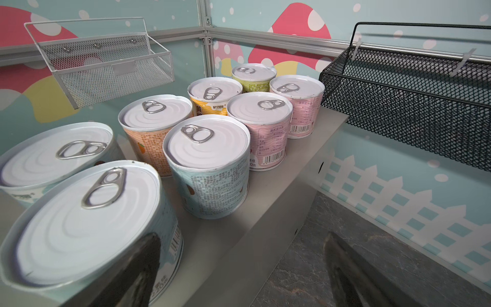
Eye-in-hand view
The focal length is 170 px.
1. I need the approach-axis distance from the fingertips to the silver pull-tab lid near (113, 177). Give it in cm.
About 3.5 cm
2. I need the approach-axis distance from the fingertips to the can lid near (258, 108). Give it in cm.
About 13.2 cm
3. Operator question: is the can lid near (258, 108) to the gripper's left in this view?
No
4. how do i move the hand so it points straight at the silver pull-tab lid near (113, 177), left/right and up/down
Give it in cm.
Left: 8.6 cm, up: 1.7 cm
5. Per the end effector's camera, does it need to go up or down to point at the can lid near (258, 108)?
Up
